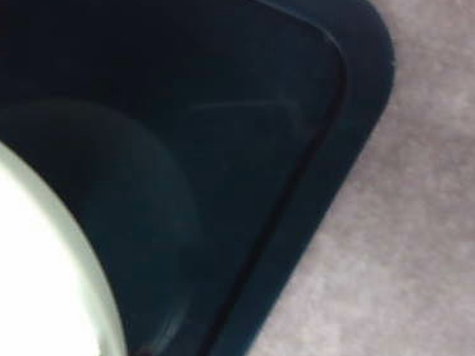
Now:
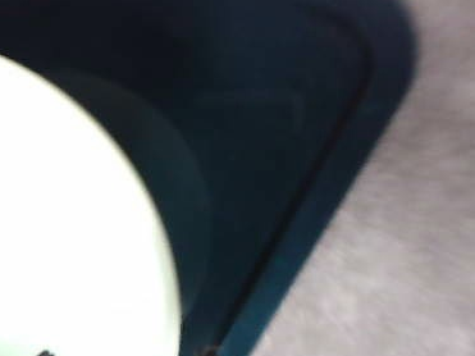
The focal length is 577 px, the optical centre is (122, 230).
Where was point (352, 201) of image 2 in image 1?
[332, 223]
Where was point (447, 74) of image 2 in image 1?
[427, 87]
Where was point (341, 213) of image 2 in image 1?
[320, 235]
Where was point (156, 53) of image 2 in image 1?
[121, 68]
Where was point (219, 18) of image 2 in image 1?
[185, 32]
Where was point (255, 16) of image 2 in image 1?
[222, 28]
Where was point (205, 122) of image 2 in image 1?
[173, 140]
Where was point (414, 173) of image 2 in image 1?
[396, 193]
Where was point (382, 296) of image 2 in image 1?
[366, 326]
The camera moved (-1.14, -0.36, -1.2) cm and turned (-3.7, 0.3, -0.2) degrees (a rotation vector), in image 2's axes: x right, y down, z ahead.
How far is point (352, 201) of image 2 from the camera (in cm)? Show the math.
Match in image 1: (332, 223)
Lens distortion: small
Without the rotation = (332, 223) rotated by (3.7, -0.3, 0.2) degrees = (329, 186)
Parallax in x = 329 - 352 = -23 px
Pixels from centre = 329 - 122 = 207 px
Depth = (focal length * move right - pixels from centre * move ahead) / parallax = (577 * (-1.14) - 207 * (-1.2)) / (-23) = (-657.78 - (-248.4)) / (-23) = -409.38 / (-23) = 17.8 cm
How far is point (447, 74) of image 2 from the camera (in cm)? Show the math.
Match in image 1: (427, 87)
Lens distortion: small
Without the rotation = (427, 87) rotated by (3.7, -0.3, 0.2) degrees = (429, 48)
Parallax in y = 48 - 74 = -26 px
Pixels from centre = 48 - 230 = -182 px
Depth = (focal length * move down - pixels from centre * move ahead) / parallax = (577 * (-0.36) - (-182) * (-1.2)) / (-26) = (-207.72 - 218.4) / (-26) = -426.12 / (-26) = 16.4 cm
